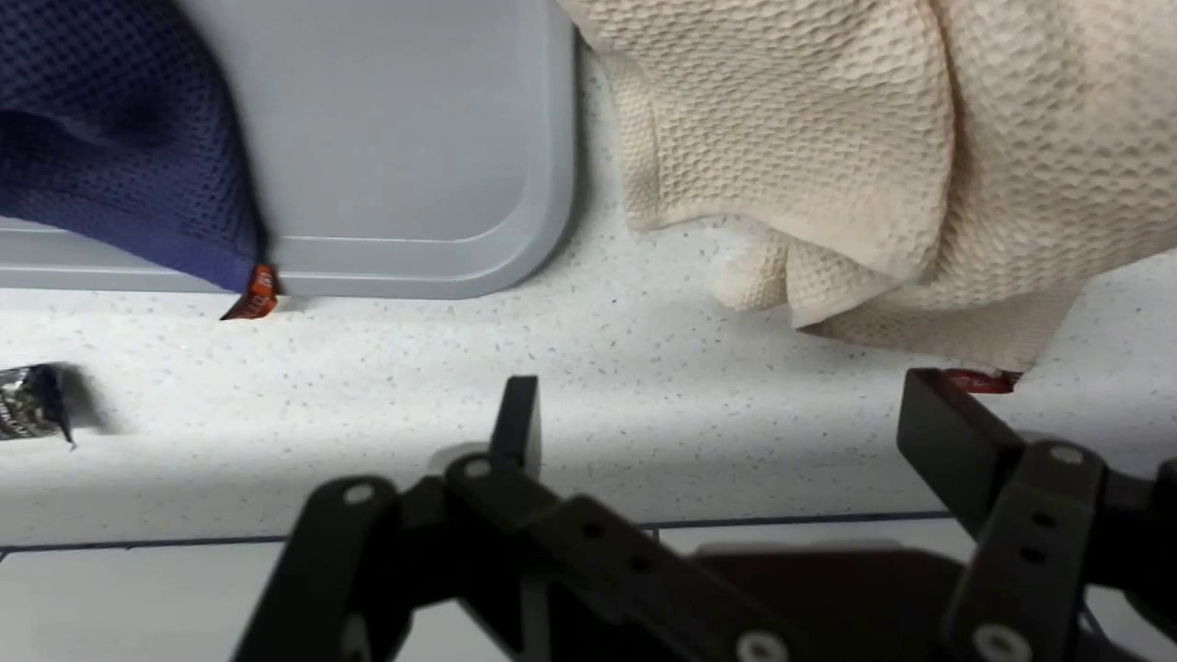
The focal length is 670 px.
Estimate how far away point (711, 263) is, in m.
0.293
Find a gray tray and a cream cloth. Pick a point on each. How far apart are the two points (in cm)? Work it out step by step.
Gray tray: pixel (396, 119), depth ≈ 25.9 cm
Cream cloth: pixel (828, 138), depth ≈ 22.3 cm
Offset across the image ≈ 15.5 cm
Depth offset = 25.9 − 22.3 = 3.6 cm
Straight-line distance = √(offset across the image² + depth offset²) = √(15.5² + 3.6²) = 15.9 cm
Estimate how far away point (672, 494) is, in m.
0.373
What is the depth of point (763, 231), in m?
0.282
